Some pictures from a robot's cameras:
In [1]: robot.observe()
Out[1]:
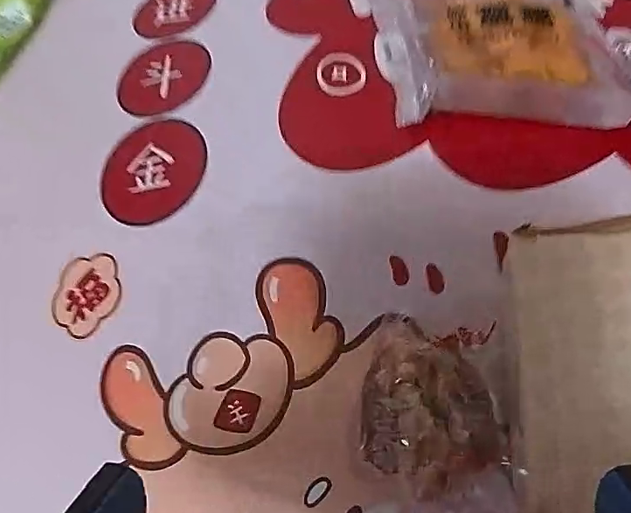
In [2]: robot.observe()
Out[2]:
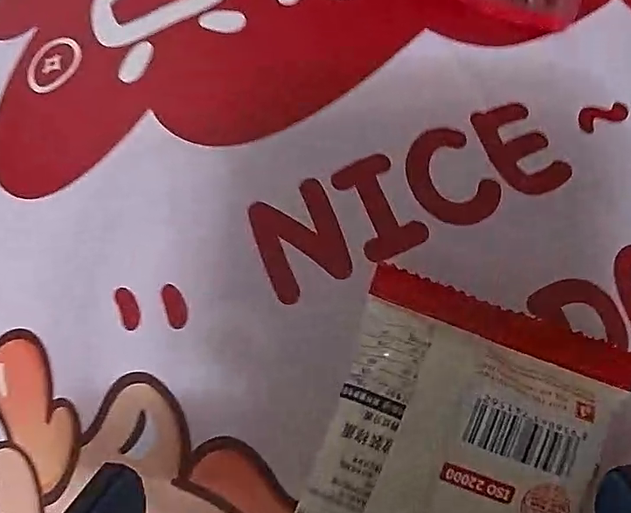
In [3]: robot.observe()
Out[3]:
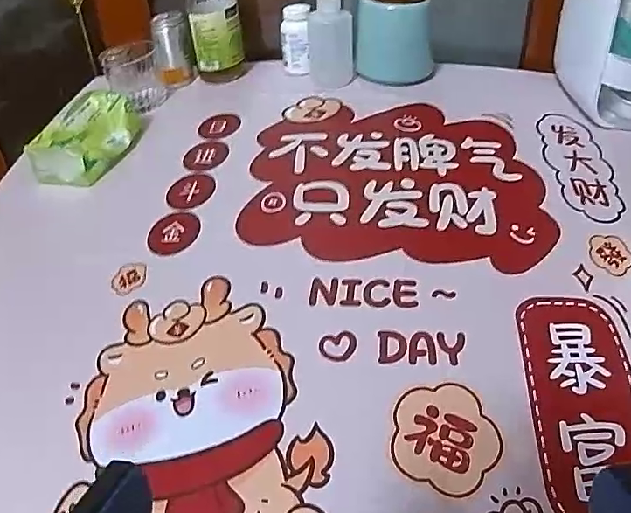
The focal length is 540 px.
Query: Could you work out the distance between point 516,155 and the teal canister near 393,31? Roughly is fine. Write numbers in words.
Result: nine inches
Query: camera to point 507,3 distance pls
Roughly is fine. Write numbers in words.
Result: twenty-nine inches
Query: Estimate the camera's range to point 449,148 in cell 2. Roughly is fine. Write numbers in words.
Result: six inches
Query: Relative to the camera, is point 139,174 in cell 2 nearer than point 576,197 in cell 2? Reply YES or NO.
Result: NO
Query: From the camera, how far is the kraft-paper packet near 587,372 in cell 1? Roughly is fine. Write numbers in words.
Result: seven inches
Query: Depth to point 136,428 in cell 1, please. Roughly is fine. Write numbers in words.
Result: eight inches
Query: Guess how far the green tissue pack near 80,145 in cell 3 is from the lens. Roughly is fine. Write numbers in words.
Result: twenty-four inches
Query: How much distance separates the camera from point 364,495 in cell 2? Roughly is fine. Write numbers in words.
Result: four inches
